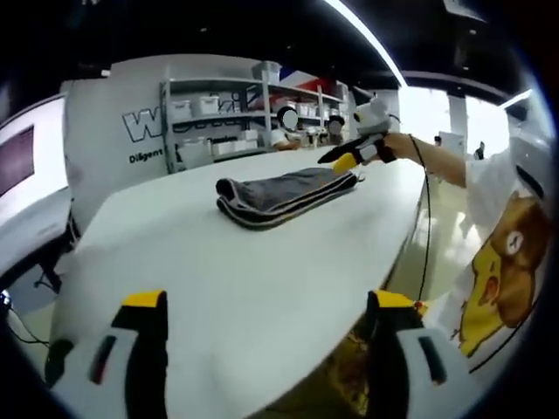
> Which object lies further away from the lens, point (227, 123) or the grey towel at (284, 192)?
point (227, 123)
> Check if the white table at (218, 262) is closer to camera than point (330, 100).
Yes.
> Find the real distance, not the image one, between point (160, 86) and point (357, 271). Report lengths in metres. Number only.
3.084
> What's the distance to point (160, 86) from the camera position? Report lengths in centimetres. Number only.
182.2
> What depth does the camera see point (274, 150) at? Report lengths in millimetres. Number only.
1844
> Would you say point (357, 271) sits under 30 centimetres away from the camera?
Yes.
